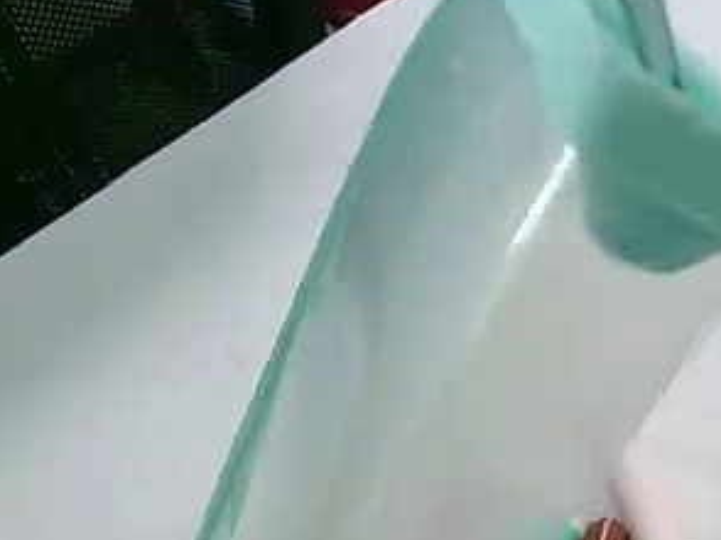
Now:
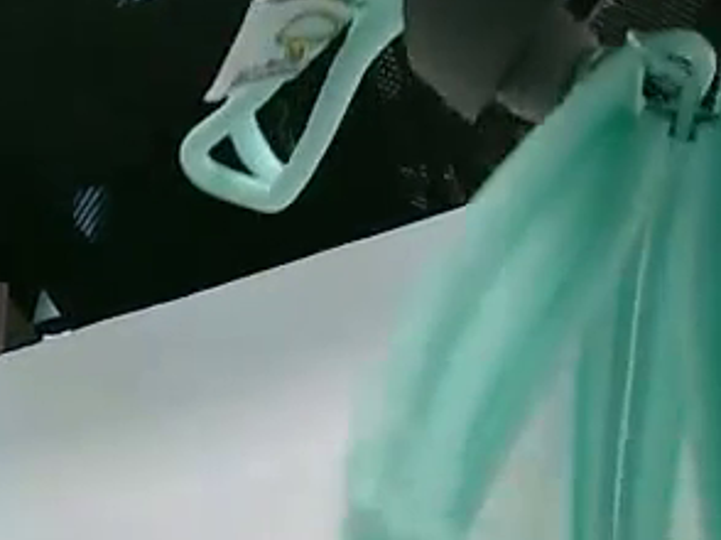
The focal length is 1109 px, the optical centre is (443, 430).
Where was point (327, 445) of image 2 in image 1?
out of view
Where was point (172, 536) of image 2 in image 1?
out of view
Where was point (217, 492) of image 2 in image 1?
out of view
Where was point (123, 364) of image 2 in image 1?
out of view
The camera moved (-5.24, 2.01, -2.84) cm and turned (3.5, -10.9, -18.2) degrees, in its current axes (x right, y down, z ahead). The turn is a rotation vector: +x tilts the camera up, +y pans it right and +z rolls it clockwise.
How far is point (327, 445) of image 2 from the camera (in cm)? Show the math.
Same point in image 1: out of view, so can't triangulate
Depth ~ 37.0 cm
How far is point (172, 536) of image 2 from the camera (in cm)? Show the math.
Same point in image 1: out of view, so can't triangulate
Depth ~ 35.5 cm
